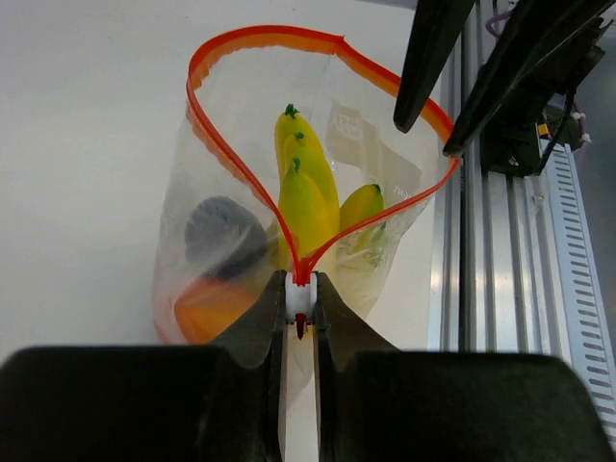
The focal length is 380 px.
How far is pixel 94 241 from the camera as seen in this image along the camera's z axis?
0.373 meters

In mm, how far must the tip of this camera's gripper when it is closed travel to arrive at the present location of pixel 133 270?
269

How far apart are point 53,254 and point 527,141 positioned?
0.550m

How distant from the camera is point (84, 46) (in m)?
0.525

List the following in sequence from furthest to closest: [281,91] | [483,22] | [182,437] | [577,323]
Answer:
[483,22] > [281,91] > [577,323] > [182,437]

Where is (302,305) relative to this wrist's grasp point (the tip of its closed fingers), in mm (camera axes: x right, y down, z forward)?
(0, 4, -23)

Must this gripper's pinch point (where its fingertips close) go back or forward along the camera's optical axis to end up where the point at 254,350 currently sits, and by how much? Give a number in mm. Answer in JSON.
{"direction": "back", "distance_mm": 75}

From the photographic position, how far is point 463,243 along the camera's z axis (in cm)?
40.8

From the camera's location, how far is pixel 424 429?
1.19 inches

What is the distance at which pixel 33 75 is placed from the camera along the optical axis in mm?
488

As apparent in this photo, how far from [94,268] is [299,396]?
22.8 centimetres

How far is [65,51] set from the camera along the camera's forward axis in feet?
1.693

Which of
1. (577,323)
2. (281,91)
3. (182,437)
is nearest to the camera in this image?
(182,437)

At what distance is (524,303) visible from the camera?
0.367 m

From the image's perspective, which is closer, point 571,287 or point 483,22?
point 571,287

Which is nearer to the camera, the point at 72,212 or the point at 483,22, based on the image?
the point at 72,212

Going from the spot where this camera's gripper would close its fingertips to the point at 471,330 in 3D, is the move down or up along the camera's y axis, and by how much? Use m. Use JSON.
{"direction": "down", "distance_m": 0.072}

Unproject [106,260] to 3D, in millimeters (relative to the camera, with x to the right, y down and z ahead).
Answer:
(-198, 25, 362)

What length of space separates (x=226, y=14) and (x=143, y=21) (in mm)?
125

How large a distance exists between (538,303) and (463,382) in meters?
0.401

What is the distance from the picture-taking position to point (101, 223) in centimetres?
38.3

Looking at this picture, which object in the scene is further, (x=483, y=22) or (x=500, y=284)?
(x=483, y=22)

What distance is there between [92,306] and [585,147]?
23.68 inches

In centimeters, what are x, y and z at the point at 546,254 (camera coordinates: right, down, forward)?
(25.3, 2.1, 39.7)

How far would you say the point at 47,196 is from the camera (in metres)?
0.395

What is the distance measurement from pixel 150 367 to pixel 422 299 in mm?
357

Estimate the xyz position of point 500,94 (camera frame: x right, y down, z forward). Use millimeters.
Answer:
(50, -36, 97)
